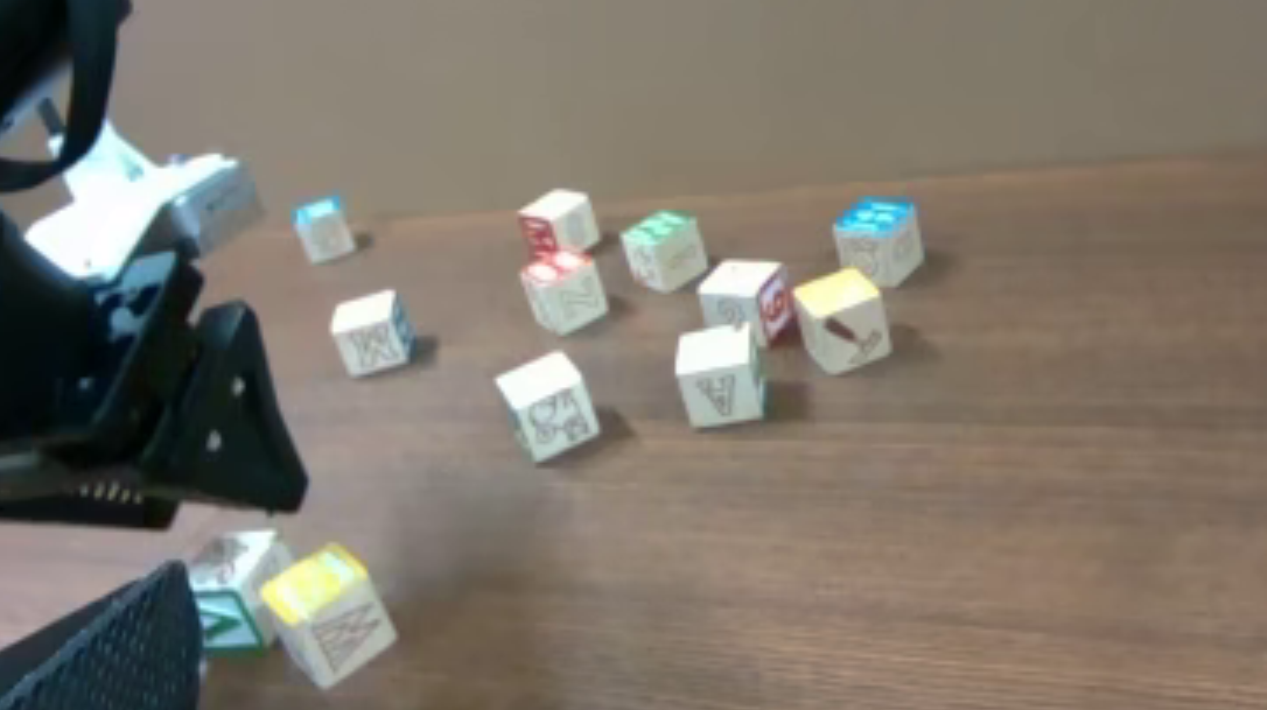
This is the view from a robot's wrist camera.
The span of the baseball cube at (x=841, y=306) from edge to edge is 0.04 m.
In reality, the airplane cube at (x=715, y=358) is 0.03 m wide.
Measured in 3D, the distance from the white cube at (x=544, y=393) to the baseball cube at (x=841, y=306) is 0.13 m.
